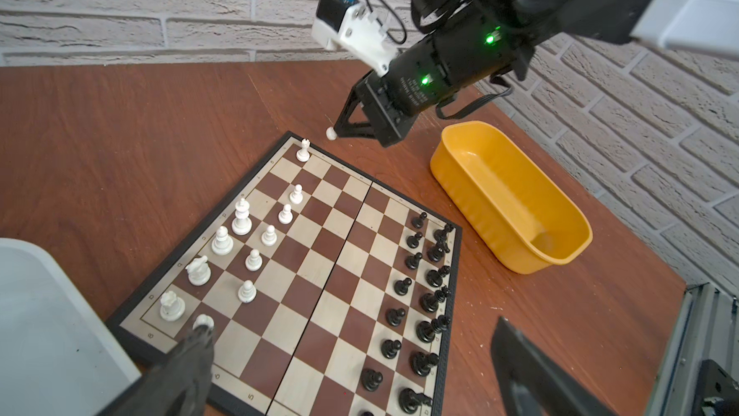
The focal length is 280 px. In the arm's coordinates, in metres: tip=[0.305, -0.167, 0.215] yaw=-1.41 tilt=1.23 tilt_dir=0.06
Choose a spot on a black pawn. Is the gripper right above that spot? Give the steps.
Black pawn: pixel (401, 285)
Going straight down, the gripper lands at: (285, 412)
Gap right in the image ≈ 0.109 m
Gap up in the image ≈ 0.105 m
Image right, in the arm's axes = (cos(yaw), sin(yaw)) = (cos(-1.41), sin(-1.41)) = (0.160, -0.987)
Image up, in the arm's axes = (-sin(yaw), cos(yaw)) = (0.987, 0.160)
Move = gap right × image right + gap up × image up = 0.109 × (0.160, -0.987) + 0.105 × (0.987, 0.160) = (0.121, -0.091) m
Goal = tip + move = (0.305, -0.167) + (0.121, -0.091) = (0.426, -0.258) m
Length of the move = √(0.121² + (-0.091)²) = 0.151 m
Lined up (within 0.02 m)? 0.151 ≥ 0.02, so no
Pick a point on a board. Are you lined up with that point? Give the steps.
Board: pixel (298, 343)
Going straight down, the gripper lands at: (285, 412)
Gap right in the image ≈ 0.003 m
Gap up in the image ≈ 0.046 m
Image right, in the arm's axes = (cos(yaw), sin(yaw)) = (cos(-1.41), sin(-1.41)) = (0.160, -0.987)
Image up, in the arm's axes = (-sin(yaw), cos(yaw)) = (0.987, 0.160)
Move = gap right × image right + gap up × image up = 0.003 × (0.160, -0.987) + 0.046 × (0.987, 0.160) = (0.046, 0.004) m
Goal = tip + move = (0.305, -0.167) + (0.046, 0.004) = (0.351, -0.163) m
Length of the move = √(0.046² + 0.004²) = 0.046 m
Lined up (within 0.02 m)? 0.046 ≥ 0.02, so no
